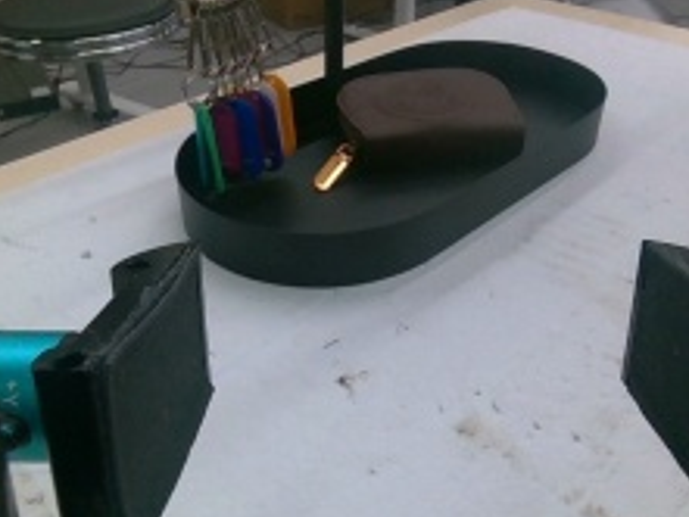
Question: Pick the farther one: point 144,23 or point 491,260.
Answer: Point 144,23

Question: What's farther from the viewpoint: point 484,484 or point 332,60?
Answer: Point 332,60

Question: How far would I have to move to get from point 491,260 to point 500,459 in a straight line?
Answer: Around 12.0 cm

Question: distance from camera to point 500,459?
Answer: Around 23.3 cm

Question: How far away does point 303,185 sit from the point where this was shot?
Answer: Around 39.2 cm

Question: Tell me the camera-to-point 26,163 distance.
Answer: Around 45.0 cm

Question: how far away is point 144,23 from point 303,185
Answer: Around 81.6 cm

